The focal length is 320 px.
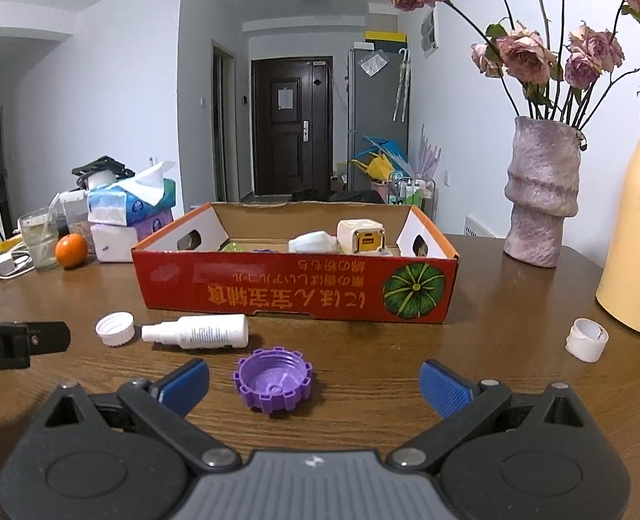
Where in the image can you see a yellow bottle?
[636, 232]

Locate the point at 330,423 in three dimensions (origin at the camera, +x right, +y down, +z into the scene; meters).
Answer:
(0.007, 0.106, 0.192)

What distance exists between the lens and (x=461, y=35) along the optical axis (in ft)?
4.102

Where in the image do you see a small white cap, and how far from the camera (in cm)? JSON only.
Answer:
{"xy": [586, 339], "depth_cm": 22.6}

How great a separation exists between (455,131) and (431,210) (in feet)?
1.843

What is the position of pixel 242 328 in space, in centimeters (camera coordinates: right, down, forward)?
(-6.3, 5.5, 25.4)

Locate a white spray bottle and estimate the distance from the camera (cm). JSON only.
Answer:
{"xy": [199, 331], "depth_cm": 25.0}

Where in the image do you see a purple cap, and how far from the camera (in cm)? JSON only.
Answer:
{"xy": [272, 379], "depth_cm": 22.4}

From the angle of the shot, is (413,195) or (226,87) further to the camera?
(226,87)

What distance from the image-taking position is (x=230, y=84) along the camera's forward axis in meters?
3.567

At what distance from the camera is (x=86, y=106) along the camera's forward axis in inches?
88.41

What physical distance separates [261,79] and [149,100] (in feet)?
7.532

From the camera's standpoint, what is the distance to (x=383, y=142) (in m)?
2.534

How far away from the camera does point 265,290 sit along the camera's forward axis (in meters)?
0.299

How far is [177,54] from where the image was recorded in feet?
7.010

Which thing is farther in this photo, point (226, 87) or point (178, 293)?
point (226, 87)

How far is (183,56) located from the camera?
2269mm

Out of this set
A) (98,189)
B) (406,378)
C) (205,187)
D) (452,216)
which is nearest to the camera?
(406,378)

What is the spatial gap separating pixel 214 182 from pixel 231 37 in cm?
199.8

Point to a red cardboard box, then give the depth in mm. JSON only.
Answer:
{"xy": [297, 284], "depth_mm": 294}

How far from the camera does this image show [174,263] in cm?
29.5

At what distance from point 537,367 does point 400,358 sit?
5.16 inches
